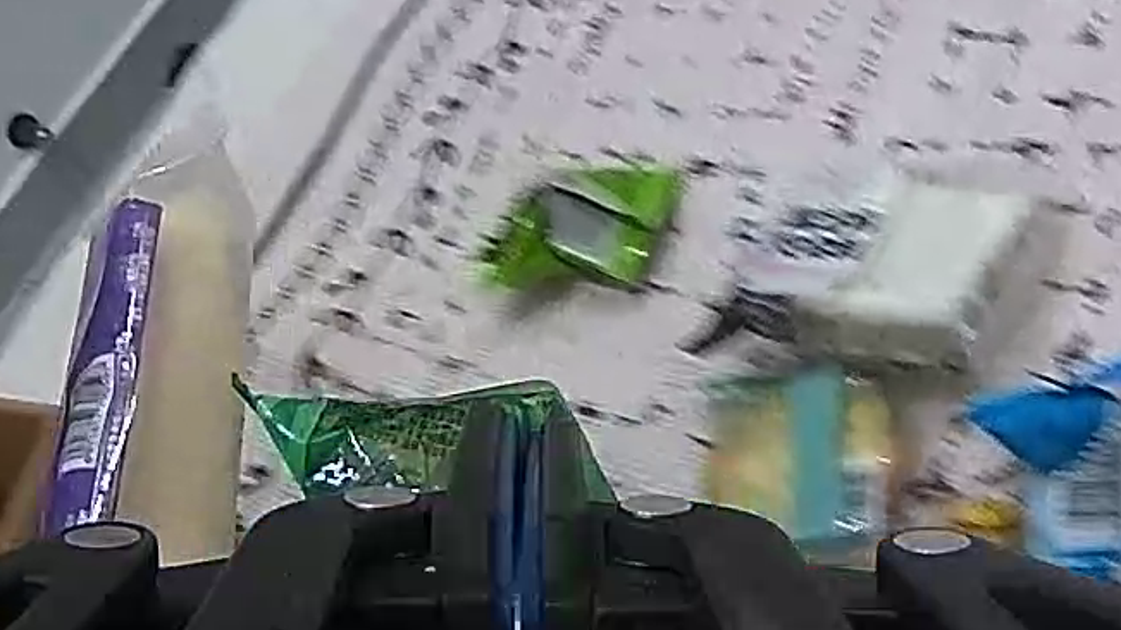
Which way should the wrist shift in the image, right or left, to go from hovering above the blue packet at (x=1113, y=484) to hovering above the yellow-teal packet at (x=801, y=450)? Left.
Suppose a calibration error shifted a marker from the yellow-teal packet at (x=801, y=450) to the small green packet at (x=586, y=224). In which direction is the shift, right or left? Left.
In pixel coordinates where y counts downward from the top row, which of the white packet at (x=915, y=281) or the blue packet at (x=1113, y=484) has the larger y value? The blue packet.
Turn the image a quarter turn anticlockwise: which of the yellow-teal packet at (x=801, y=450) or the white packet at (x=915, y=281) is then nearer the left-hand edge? The white packet.
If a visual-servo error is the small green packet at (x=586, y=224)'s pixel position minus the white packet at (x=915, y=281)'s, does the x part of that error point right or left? Left.
